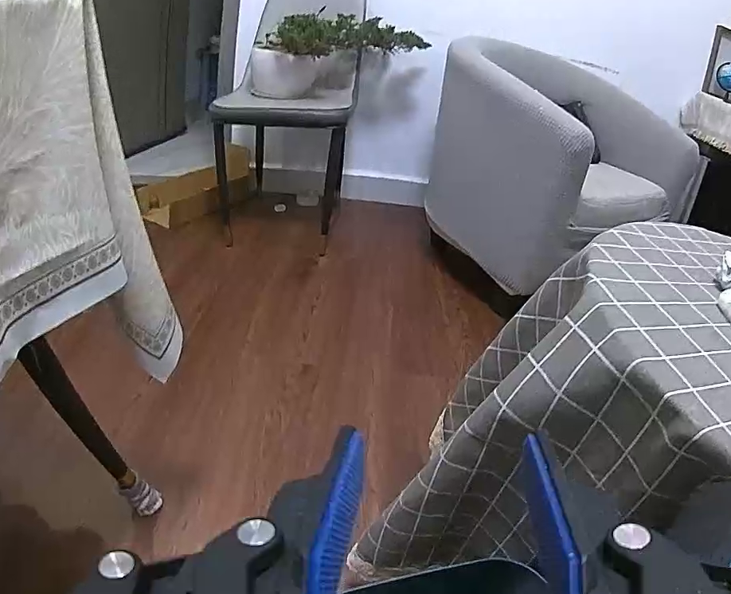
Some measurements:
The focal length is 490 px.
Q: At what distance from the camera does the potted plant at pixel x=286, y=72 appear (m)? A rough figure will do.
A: 1.28
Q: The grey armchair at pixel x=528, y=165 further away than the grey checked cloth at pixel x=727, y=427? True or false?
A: True.
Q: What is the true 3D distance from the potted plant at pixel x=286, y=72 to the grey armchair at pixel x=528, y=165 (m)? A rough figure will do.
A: 0.73
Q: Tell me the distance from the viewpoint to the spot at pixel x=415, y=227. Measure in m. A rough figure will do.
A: 1.65
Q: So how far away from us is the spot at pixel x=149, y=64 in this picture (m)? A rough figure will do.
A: 2.12
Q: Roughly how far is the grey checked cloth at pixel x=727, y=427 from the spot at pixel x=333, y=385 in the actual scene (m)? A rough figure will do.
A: 0.82
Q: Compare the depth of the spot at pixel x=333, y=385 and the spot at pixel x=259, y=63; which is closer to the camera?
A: spot at pixel x=333, y=385
